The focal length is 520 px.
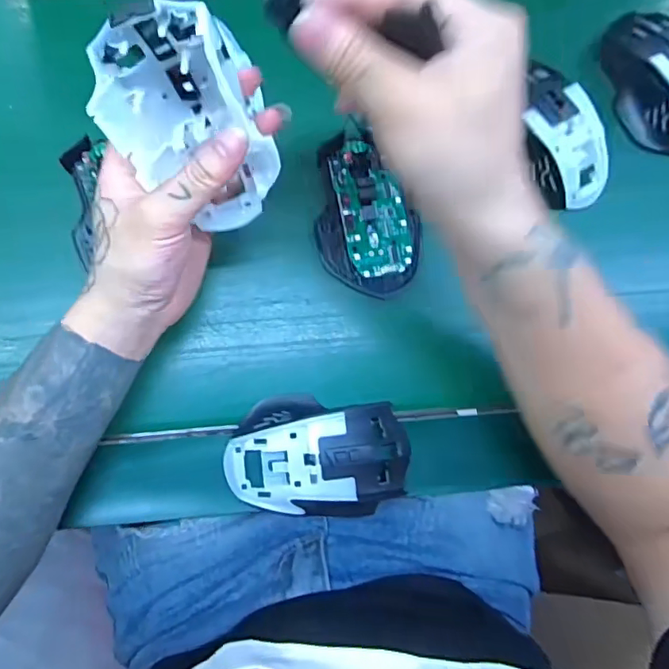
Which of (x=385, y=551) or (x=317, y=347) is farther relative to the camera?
(x=385, y=551)

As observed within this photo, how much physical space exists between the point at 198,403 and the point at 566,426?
0.23 m

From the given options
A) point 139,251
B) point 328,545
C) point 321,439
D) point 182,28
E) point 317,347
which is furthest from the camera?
point 328,545

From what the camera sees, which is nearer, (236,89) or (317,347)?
(236,89)

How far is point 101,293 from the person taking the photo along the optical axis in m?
0.25

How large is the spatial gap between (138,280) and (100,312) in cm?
2.8

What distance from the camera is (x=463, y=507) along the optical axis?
0.50m

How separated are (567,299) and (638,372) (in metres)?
0.06

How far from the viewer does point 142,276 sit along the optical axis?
24.7 cm

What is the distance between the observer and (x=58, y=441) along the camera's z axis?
26.6cm

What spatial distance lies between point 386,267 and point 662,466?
184mm

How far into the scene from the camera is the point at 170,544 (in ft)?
1.53

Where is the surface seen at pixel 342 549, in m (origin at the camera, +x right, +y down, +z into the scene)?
(0.002, 0.182, 0.470)

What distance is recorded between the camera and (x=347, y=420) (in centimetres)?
33.8

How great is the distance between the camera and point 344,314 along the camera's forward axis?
0.38 metres

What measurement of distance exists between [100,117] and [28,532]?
0.729ft

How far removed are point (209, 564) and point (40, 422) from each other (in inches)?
10.48

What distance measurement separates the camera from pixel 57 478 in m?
0.28

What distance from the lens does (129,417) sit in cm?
34.9

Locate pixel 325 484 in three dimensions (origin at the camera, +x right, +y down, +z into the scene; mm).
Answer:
(-9, 90, 329)

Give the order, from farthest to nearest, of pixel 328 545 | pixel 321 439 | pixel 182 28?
pixel 328 545 > pixel 321 439 > pixel 182 28

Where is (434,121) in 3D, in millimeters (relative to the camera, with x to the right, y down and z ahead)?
(39, -88, 217)
